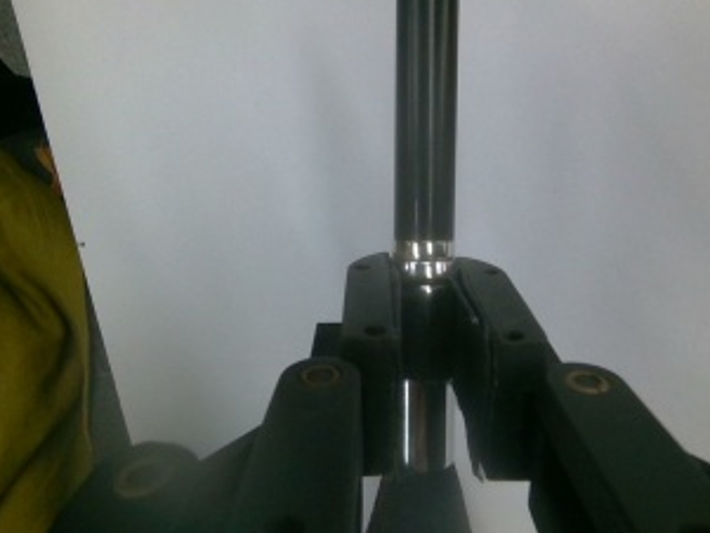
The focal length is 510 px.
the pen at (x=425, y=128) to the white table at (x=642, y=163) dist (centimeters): 14.0
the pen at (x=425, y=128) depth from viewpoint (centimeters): 8.0
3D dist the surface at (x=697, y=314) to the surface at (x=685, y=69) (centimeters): 9.1
